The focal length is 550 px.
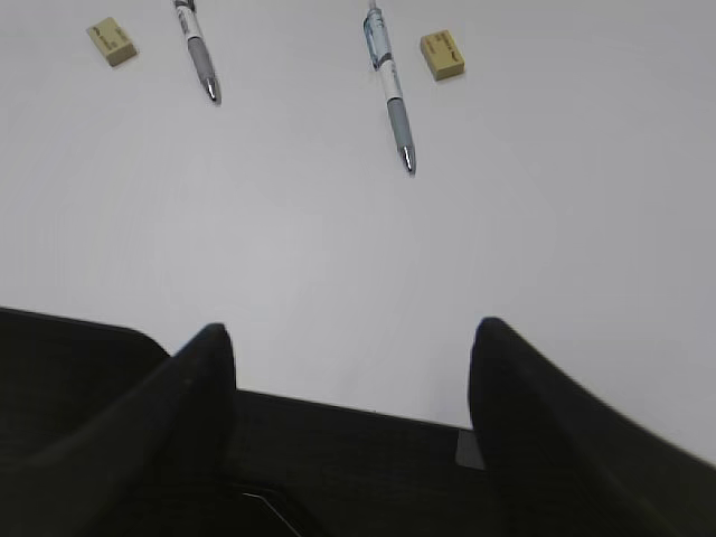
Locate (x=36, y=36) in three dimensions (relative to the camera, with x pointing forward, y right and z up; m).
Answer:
(0.412, -0.241, 0.158)

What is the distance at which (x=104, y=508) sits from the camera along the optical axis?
0.200ft

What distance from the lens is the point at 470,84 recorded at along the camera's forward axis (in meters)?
0.384

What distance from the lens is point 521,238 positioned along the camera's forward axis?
0.340 meters

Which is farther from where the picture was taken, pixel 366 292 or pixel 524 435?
pixel 366 292

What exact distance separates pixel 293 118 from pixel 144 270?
0.460ft

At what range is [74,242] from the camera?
0.348 m

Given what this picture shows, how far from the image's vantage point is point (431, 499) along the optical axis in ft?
3.086

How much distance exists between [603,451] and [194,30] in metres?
0.403

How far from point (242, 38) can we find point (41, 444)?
89.6 cm

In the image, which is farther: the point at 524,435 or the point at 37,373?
the point at 37,373

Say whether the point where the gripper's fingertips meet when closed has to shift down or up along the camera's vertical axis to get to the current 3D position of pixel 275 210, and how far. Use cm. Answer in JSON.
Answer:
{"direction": "up", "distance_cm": 4.9}

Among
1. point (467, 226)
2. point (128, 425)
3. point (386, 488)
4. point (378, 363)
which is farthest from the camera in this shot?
point (386, 488)

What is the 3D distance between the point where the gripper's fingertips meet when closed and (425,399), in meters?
0.197

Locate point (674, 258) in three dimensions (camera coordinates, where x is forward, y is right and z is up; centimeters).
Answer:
(33.2, 18.8, -0.7)

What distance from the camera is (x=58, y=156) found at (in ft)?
1.221

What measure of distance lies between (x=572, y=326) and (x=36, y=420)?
1009mm

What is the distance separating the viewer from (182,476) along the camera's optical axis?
0.291 feet

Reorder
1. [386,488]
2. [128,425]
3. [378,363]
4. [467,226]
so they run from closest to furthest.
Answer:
[128,425] → [378,363] → [467,226] → [386,488]

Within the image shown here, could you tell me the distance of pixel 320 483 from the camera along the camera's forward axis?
0.951 m

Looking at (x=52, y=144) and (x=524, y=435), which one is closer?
(x=524, y=435)

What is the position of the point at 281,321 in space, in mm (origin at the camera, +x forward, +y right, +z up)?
(325, -46, -44)

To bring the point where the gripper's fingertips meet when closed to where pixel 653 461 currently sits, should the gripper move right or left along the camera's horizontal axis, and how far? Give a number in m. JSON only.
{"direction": "right", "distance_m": 0.038}

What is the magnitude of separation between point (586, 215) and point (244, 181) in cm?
21.9

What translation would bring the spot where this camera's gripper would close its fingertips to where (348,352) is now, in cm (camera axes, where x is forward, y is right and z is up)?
(19.5, -0.5, -3.5)

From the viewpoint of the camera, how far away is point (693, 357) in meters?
0.310

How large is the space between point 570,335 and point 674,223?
10.1 centimetres
